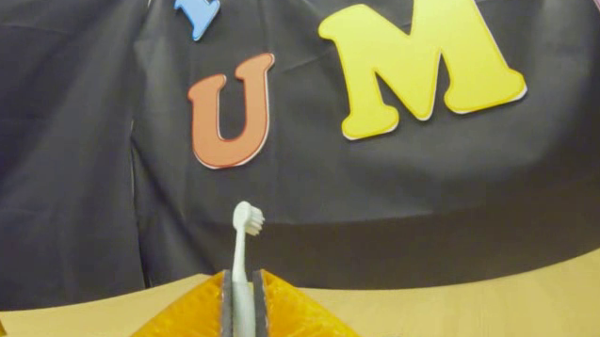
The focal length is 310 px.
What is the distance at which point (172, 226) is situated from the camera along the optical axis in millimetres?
870

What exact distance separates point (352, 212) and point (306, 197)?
0.107 m

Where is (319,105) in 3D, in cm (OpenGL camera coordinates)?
(4.3, 14.5, -61.6)

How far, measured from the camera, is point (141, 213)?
0.973 m

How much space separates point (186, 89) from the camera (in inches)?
34.85

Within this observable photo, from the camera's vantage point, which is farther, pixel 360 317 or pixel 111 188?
pixel 111 188

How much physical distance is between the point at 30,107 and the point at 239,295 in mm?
1127

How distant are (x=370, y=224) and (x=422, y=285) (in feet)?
0.569

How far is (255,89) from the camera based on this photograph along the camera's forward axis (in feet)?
2.328

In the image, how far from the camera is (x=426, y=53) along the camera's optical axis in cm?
48.4

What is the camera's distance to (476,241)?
43.3 centimetres

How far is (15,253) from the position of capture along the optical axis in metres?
0.608

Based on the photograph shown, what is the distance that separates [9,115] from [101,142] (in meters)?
0.390

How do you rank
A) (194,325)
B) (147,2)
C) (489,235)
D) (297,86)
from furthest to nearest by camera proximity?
(147,2), (297,86), (489,235), (194,325)

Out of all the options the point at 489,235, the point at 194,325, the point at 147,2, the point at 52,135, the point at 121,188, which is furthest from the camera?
the point at 147,2

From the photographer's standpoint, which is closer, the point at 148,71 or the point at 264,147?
the point at 264,147

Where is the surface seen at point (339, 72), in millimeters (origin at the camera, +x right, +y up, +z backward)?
(87, 222, -595)

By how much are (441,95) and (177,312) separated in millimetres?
514

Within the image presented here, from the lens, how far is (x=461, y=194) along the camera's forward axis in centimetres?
44.7

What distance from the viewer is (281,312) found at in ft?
0.359

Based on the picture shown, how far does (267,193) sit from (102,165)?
26.42 inches

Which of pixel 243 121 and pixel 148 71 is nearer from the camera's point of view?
pixel 243 121

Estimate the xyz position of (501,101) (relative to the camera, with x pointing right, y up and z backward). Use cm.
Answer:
(33.7, 10.9, -40.4)
